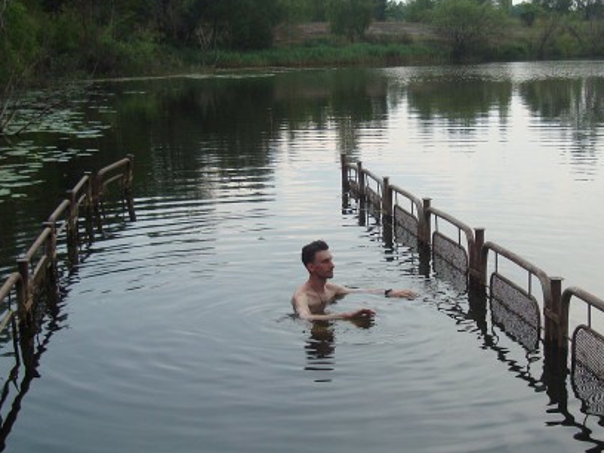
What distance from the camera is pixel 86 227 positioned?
2070cm

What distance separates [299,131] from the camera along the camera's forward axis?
136 feet

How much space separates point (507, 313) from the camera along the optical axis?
41.7ft

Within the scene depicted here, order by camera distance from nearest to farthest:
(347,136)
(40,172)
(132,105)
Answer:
1. (40,172)
2. (347,136)
3. (132,105)

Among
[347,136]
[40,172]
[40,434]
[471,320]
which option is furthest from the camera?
[347,136]

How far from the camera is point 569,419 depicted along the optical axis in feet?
31.8

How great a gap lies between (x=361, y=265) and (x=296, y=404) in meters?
6.48

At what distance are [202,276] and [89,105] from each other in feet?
143

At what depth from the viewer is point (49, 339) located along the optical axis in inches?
507

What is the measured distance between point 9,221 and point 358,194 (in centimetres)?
858

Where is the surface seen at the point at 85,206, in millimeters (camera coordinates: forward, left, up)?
(22535, 5478, 503)

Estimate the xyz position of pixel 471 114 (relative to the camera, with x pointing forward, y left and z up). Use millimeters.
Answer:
(47826, -9249, 6096)

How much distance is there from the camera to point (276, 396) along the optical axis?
10.5 m

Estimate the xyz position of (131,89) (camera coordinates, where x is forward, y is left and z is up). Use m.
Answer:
(73.26, 14.04, 11.26)

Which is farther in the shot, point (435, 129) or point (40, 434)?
point (435, 129)

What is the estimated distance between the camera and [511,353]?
11752mm

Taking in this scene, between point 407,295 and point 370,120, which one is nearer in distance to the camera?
point 407,295

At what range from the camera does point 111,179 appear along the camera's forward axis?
25.1m

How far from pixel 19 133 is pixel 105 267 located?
1047 inches

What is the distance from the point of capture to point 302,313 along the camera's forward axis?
41.8ft

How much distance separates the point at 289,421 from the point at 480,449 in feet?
7.03

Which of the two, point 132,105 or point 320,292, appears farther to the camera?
point 132,105

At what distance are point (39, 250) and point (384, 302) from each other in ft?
25.0
